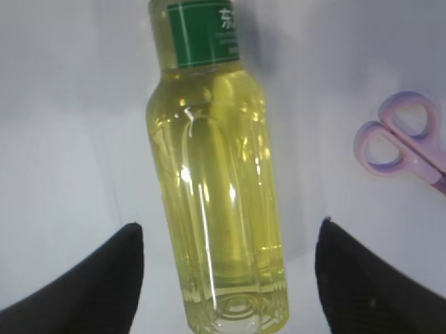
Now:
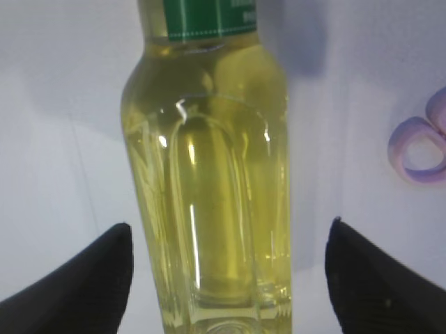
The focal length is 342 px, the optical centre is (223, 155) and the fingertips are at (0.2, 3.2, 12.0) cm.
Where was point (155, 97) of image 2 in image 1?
[171, 107]
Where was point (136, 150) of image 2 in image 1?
[159, 145]
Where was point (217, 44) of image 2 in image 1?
[212, 68]
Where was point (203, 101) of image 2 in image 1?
[205, 106]
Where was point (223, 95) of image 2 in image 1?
[219, 102]
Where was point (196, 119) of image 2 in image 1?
[200, 119]
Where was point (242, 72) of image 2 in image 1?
[231, 88]
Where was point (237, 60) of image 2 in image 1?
[228, 79]
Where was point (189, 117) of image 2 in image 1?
[195, 118]
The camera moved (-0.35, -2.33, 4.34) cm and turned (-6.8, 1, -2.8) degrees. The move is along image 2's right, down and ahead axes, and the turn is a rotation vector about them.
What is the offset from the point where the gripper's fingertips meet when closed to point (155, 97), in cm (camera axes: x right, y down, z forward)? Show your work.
In image 1: (171, 107)
Lens distortion: small
With the camera's turn undone = (171, 107) rotated by (6.8, -1, 2.8) degrees = (167, 62)
Shift in y = 62 - 97 = -35 px
Pixels from centre = 62 - 155 = -93 px
Depth = (focal length × move down - pixels from centre × move ahead) / shift = (342 × (-2.33) - (-93) × 4.34) / (-35) = (-796.86 - (-403.62)) / (-35) = -393.24 / (-35) = 11.2 cm
Right of the camera = (x - centre x) × depth / focal length = (155 - 223) × 11.2 / 342 = -2.2 cm
Down from the camera = (y - centre y) × depth / focal length = (97 - 155) × 11.2 / 342 = -1.9 cm
Offset = (right, down, depth) - fingertips = (-2.2, -1.9, 11.2) - (0.2, 3.2, 12.0) = (-2.4, -5.1, -0.8) cm
Between the fingers? no
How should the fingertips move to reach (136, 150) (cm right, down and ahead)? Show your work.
In image 1: (159, 145)
Lens distortion: small
With the camera's turn undone = (159, 145) rotated by (6.8, -1, 2.8) degrees = (154, 101)
Shift in y = 101 - 150 = -49 px
Pixels from centre = 101 - 155 = -54 px
Depth = (focal length × move down - pixels from centre × move ahead) / shift = (342 × (-2.33) - (-54) × 4.34) / (-49) = (-796.86 - (-234.36)) / (-49) = -562.5 / (-49) = 11.5 cm
Right of the camera = (x - centre x) × depth / focal length = (136 - 223) × 11.5 / 342 = -2.9 cm
Down from the camera = (y - centre y) × depth / focal length = (150 - 155) × 11.5 / 342 = -0.2 cm
Offset = (right, down, depth) - fingertips = (-2.9, -0.2, 11.5) - (0.2, 3.2, 12.0) = (-3.1, -3.4, -0.5) cm
Between the fingers? no
